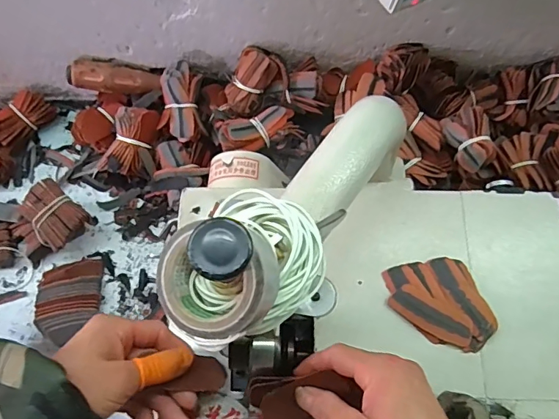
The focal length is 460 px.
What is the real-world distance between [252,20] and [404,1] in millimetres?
161

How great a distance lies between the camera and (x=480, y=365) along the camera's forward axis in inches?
14.31

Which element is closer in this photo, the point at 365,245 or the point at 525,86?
the point at 365,245

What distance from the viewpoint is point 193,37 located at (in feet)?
1.653

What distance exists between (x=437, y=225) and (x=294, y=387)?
18.7cm

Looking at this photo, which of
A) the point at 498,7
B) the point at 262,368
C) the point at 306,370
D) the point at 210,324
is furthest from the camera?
the point at 498,7

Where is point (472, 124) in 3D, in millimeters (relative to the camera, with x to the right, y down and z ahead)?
(201, -89, 486)

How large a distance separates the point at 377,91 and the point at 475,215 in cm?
17.5

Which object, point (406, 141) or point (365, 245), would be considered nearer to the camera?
point (365, 245)

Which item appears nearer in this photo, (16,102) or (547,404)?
(547,404)

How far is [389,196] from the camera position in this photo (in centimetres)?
41.0

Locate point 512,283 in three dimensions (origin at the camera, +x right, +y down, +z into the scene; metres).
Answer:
(0.196, 0.062, 0.387)

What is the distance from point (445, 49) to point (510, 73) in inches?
3.36

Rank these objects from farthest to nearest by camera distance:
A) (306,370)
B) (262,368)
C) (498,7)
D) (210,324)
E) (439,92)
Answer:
(439,92), (498,7), (262,368), (306,370), (210,324)

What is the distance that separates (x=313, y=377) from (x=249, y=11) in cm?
35.5

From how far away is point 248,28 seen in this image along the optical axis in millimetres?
494

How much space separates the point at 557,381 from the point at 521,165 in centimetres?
23.9

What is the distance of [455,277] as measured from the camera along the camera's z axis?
0.381m

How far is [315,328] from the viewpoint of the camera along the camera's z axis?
37.6cm

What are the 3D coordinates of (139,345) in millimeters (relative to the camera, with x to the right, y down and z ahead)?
(-104, 100, 337)

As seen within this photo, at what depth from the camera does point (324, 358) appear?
31.8 cm

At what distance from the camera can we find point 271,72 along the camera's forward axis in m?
0.510

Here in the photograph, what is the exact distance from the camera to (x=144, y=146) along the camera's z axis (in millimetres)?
534
